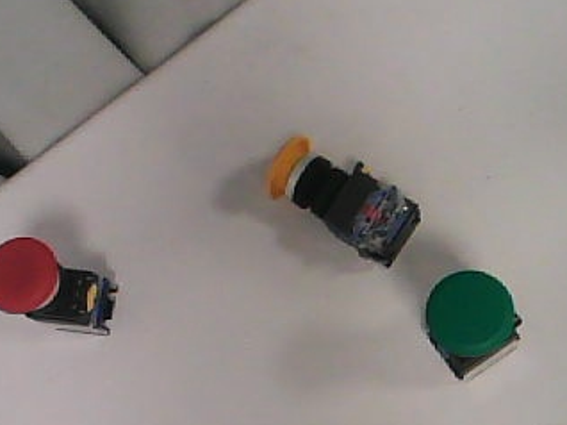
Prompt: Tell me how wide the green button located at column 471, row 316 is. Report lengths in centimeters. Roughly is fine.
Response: 4cm

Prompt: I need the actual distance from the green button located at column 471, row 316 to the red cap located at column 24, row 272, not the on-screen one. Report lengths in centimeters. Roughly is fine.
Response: 22cm

